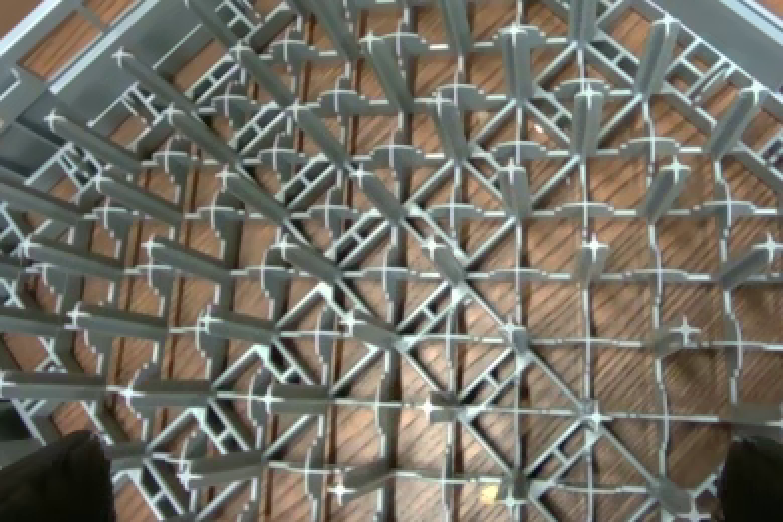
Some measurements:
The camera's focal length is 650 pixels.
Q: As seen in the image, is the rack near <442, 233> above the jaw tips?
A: Yes.
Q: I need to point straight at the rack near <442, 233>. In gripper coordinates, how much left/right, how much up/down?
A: Go 1.4 cm right and 9.2 cm down.
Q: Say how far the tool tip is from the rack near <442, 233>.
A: 29.6 cm in a straight line.
